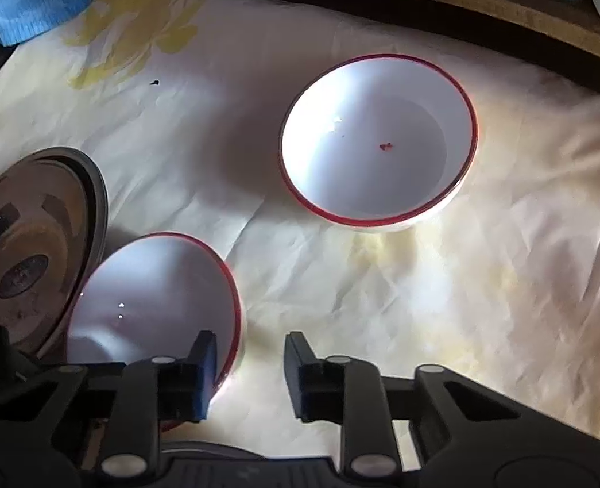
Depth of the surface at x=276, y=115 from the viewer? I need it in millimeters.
The camera is 228mm from the surface at x=276, y=115.
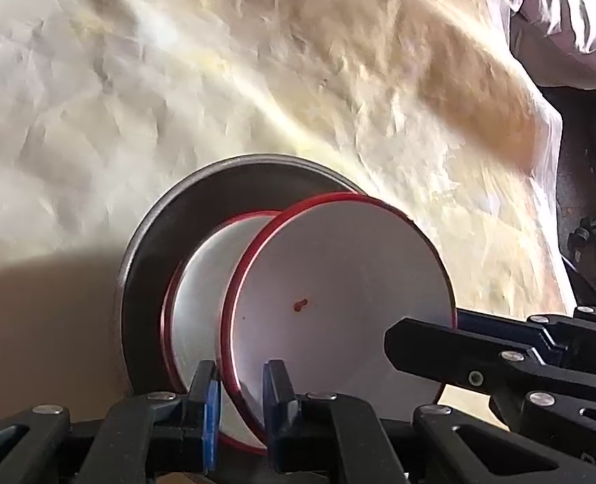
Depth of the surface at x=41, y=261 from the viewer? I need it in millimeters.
The camera is 189mm from the surface at x=41, y=261.
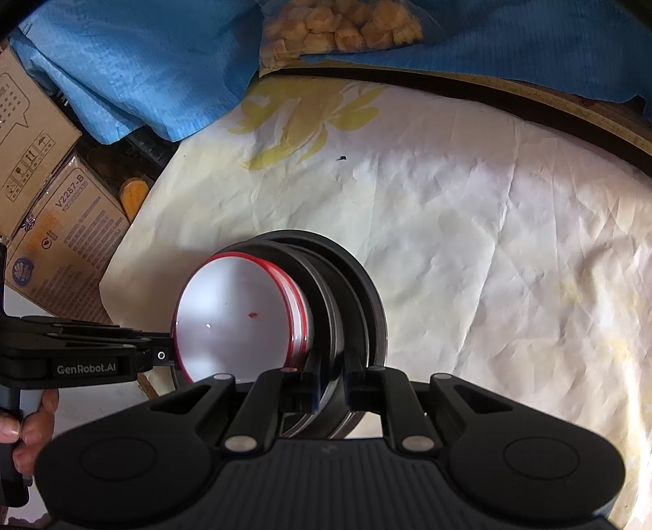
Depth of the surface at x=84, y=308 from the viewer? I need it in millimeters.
The camera is 362mm from the surface at x=84, y=308.
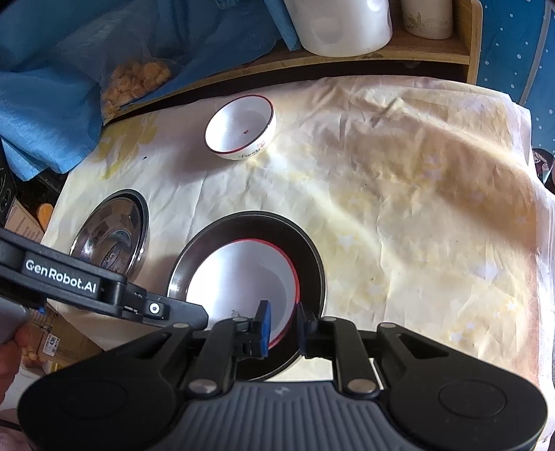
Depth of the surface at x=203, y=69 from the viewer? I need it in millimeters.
The camera is 342mm from the surface at x=203, y=69.
